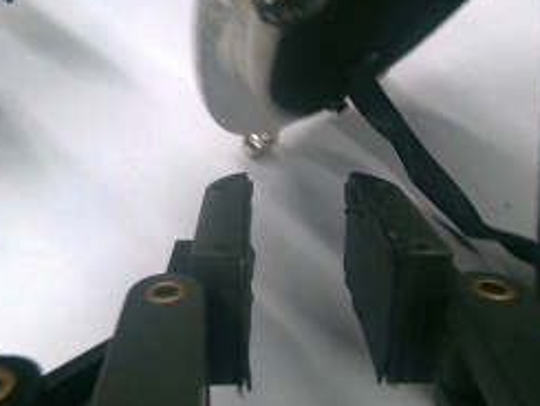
Question: Say the depth of the point at (232, 294).
A. 7.5 cm B. 11.1 cm
Answer: A

Question: Say the depth of the point at (188, 182).
A. 26.5 cm B. 16.2 cm
Answer: B

Question: Say the depth of the point at (157, 76).
A. 19.2 cm B. 11.6 cm
Answer: A

Question: Say the depth of the point at (184, 27).
A. 52.9 cm B. 13.3 cm C. 21.1 cm D. 33.4 cm
Answer: C

Question: Say the depth of the point at (131, 71).
A. 12.0 cm B. 7.4 cm C. 19.4 cm
Answer: C

Question: Say the depth of the point at (523, 329).
A. 6.2 cm B. 3.6 cm C. 10.9 cm
Answer: A

Question: What's the as-the-crow-flies distance from the point at (232, 294) to the point at (131, 71)?
A. 14.7 cm B. 7.4 cm
Answer: A

